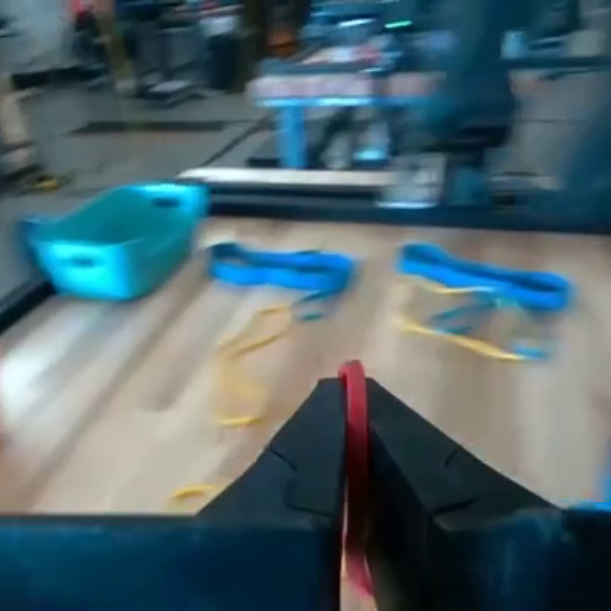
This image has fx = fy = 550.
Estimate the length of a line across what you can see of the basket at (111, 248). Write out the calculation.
Real size ≈ 16.1 cm
Edge pixels: (46, 274), (204, 212)
Size in the image = √((204 − 46)² + (274 − 212)²) = 170 px
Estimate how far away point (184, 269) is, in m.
0.543
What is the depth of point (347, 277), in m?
0.490
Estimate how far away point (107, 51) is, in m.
4.812
